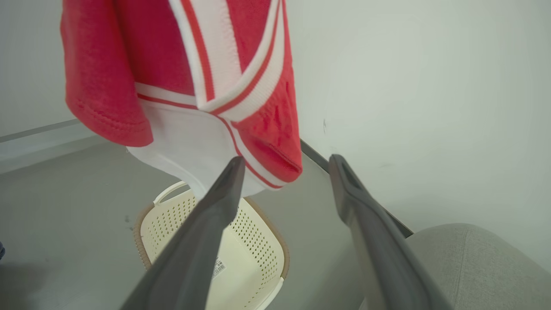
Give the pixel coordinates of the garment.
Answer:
(171, 56)

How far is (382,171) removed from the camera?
71.1 centimetres

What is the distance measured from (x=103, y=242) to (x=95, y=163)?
1.008 feet

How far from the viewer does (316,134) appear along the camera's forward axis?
0.836m

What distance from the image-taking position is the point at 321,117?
77.3 centimetres

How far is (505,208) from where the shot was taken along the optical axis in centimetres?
47.8

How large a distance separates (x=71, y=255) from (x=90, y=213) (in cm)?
12.4

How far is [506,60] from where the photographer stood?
0.387m

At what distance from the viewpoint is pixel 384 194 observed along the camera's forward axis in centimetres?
75.1

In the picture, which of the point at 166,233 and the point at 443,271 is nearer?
the point at 443,271

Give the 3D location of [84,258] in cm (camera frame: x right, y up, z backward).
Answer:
(-48.3, -22.1, -52.5)

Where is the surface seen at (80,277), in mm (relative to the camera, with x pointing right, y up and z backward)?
(-470, -254, -497)

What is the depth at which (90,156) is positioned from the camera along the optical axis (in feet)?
2.386

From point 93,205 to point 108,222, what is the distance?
8.1 cm

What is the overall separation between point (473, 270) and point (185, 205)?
59.7 cm

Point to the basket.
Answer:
(254, 254)

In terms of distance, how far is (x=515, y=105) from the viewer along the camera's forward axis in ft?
1.326

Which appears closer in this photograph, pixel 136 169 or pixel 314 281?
pixel 314 281

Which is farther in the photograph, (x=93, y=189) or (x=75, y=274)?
(x=93, y=189)
